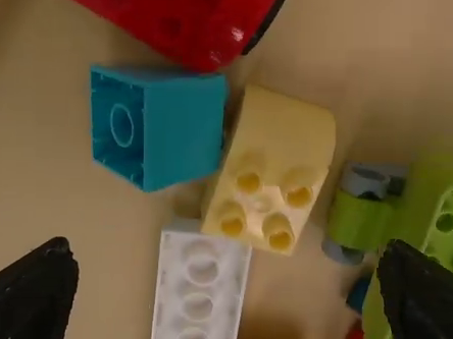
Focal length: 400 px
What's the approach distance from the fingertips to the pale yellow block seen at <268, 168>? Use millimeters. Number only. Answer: 36
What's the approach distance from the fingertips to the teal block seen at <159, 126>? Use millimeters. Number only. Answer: 28
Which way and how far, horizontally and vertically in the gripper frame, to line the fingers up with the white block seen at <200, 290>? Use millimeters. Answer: 9 left / 53 down
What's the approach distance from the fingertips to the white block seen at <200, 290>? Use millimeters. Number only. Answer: 36
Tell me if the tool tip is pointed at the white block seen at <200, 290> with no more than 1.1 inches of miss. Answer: nope
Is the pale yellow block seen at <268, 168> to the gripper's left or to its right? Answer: right
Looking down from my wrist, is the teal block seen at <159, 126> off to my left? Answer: yep
